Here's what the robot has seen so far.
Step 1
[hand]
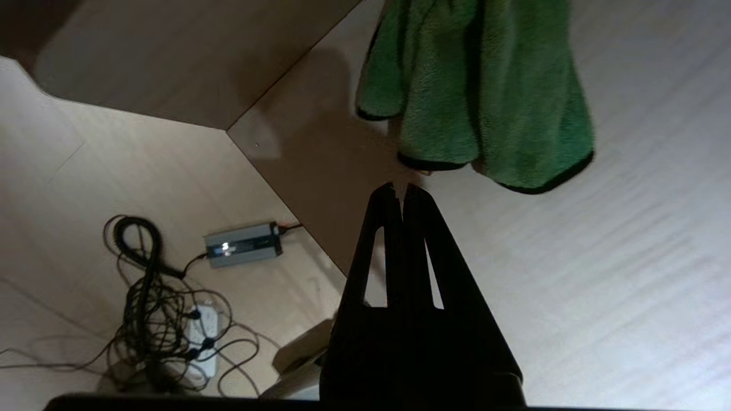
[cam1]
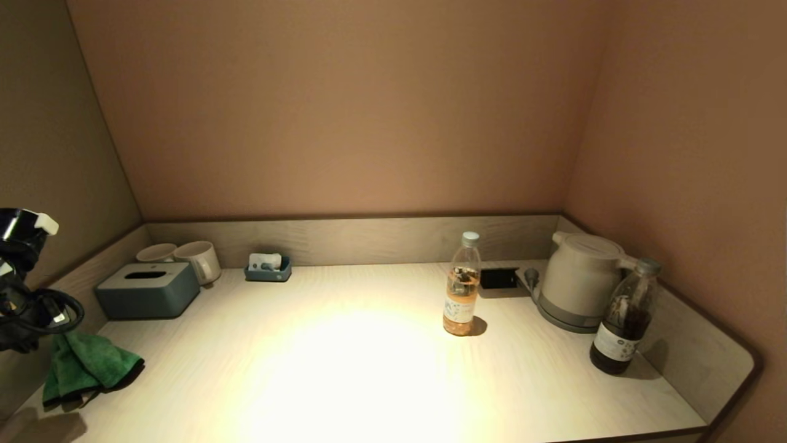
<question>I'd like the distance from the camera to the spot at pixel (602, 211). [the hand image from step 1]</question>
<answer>around 25 cm</answer>
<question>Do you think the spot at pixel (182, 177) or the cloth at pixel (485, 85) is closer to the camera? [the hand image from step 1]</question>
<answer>the cloth at pixel (485, 85)</answer>
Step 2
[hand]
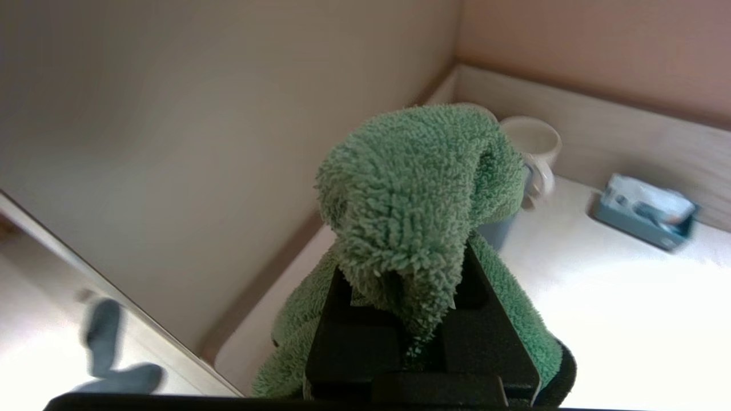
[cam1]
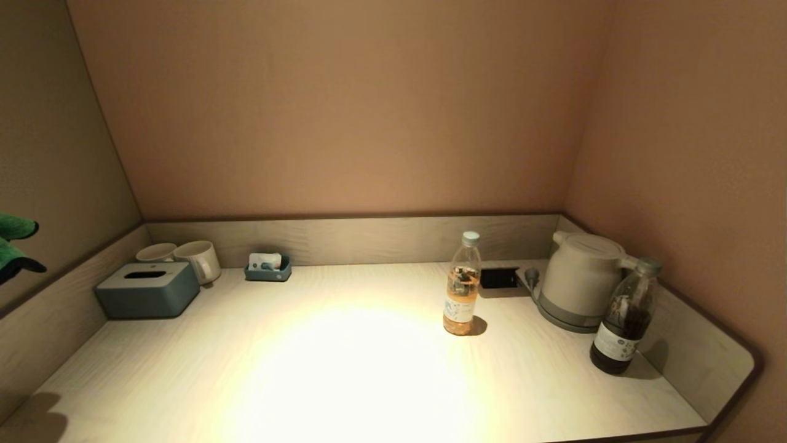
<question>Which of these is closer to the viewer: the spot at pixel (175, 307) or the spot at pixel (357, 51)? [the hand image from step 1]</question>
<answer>the spot at pixel (357, 51)</answer>
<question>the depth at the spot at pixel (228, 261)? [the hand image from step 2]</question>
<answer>around 30 cm</answer>
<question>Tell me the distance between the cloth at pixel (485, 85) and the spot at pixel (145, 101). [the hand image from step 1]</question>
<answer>around 18 cm</answer>
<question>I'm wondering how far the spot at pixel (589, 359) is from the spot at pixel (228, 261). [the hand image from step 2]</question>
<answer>around 42 cm</answer>
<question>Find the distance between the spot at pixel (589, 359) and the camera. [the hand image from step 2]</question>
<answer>around 43 cm</answer>
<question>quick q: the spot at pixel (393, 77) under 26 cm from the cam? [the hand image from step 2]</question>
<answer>nope</answer>
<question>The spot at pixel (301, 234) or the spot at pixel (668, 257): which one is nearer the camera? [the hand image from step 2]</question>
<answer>the spot at pixel (301, 234)</answer>
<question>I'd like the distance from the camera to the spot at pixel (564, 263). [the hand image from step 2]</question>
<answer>around 52 cm</answer>
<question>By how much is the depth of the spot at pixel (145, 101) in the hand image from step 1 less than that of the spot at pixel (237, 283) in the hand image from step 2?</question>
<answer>14 cm</answer>
